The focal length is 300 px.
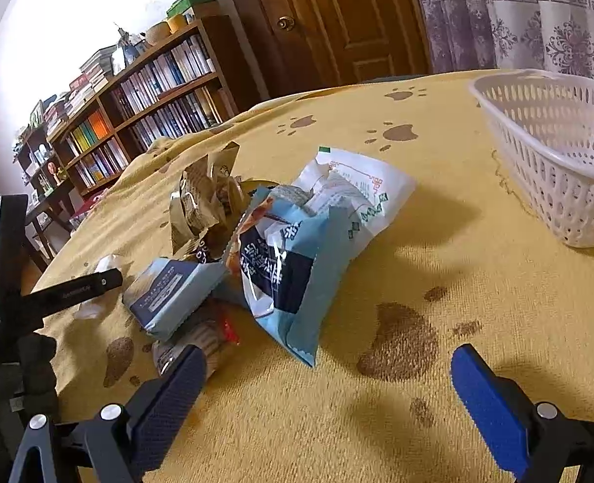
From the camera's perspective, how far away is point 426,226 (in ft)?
0.611

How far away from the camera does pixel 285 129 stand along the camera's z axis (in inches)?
16.20

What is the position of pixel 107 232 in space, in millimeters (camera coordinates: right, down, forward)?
(-261, -16, 358)

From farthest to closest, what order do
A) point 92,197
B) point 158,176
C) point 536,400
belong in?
point 92,197
point 158,176
point 536,400

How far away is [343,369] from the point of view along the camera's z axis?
13.7cm

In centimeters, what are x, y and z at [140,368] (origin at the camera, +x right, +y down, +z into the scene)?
(-11.6, 8.8, 18.4)

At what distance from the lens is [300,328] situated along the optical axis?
13.4 cm

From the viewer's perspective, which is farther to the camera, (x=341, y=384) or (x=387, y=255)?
(x=387, y=255)

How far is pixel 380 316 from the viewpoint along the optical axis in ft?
0.496

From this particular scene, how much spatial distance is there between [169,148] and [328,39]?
103.2 cm

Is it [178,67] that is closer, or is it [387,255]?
[387,255]

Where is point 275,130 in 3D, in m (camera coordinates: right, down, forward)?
(-0.034, -0.164, 0.425)

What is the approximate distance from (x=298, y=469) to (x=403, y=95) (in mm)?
449

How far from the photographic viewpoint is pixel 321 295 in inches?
5.51

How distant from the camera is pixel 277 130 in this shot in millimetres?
422

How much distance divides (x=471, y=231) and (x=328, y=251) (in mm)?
100

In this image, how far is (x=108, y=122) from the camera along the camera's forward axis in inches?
56.02

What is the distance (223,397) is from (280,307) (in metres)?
0.066

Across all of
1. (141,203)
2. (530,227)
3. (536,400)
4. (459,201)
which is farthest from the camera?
(141,203)

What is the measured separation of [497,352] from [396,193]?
0.334 ft

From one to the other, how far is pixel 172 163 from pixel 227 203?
0.275 metres

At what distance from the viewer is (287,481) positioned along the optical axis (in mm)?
103
